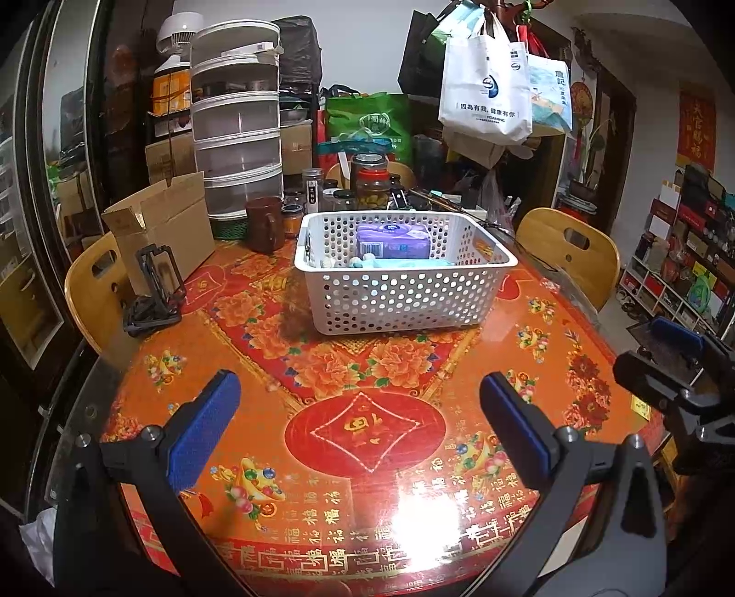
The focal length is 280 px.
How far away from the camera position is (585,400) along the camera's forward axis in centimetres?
31.7

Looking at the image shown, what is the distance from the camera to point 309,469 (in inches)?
10.48

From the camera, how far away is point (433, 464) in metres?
0.27

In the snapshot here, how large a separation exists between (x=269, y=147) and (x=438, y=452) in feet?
2.46

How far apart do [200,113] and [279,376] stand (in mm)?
619

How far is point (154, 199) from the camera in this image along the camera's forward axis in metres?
0.40

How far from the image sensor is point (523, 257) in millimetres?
696

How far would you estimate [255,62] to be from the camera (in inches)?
18.13

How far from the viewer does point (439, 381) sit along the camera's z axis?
0.37m

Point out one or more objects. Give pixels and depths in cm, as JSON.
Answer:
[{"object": "black folding stand", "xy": [157, 294], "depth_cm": 39.6}, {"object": "brown mug", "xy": [266, 223], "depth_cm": 62.4}, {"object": "open cardboard box", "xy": [163, 220], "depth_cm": 43.4}, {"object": "white perforated basket", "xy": [404, 294], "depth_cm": 38.4}, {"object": "purple tissue pack", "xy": [392, 241], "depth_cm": 47.6}, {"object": "wooden chair", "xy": [570, 253], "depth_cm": 78.0}]

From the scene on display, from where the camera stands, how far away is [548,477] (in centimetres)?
5.2

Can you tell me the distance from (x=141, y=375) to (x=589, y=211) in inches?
114.14

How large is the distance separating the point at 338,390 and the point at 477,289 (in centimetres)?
24.8

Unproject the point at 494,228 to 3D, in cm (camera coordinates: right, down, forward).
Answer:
(44.3, -20.5, 83.9)

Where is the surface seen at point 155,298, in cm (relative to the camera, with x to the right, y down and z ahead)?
(-34.9, 1.2, 39.6)

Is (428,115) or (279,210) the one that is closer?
(279,210)

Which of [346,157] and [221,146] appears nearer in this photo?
[221,146]

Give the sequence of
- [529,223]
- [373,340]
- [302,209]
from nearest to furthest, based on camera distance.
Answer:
[373,340]
[302,209]
[529,223]
